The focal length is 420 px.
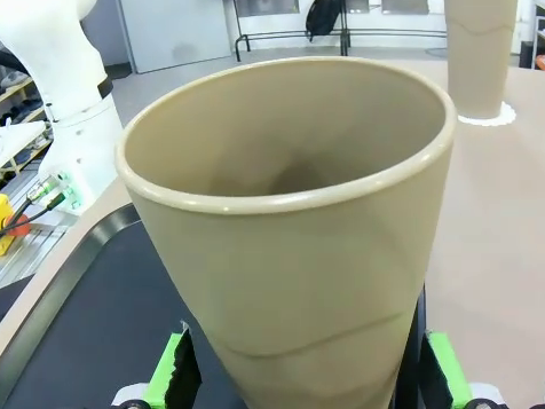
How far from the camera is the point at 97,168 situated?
608 mm

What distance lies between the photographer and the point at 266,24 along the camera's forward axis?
3.73 metres

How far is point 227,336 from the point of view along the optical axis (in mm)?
102

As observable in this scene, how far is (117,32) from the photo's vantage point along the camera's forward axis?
3.87 m

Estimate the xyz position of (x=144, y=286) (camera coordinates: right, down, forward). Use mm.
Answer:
(-90, 56, 277)

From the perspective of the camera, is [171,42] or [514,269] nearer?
[514,269]

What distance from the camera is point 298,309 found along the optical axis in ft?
0.28

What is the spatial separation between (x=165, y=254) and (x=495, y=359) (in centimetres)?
19.2

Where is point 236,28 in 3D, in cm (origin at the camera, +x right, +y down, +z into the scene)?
(-36.3, -168.4, 372.6)

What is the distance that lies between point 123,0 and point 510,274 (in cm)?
432.9

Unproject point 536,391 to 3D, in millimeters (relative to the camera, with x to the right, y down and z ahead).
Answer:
(139, 98, 172)

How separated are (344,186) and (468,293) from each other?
0.21m

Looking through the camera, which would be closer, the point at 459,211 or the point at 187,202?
the point at 187,202

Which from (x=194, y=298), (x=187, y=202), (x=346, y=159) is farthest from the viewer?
(x=346, y=159)

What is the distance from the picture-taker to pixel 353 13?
11.142 ft

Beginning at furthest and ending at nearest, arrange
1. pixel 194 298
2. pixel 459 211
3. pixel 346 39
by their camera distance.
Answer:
pixel 346 39
pixel 459 211
pixel 194 298

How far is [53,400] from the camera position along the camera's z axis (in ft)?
0.68

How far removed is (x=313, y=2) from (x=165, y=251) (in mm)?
3791

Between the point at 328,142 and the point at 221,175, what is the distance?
3.8 centimetres

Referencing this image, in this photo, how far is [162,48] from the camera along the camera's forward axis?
3910mm

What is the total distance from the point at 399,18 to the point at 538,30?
51.41 inches

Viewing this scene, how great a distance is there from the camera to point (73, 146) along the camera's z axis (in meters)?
0.58
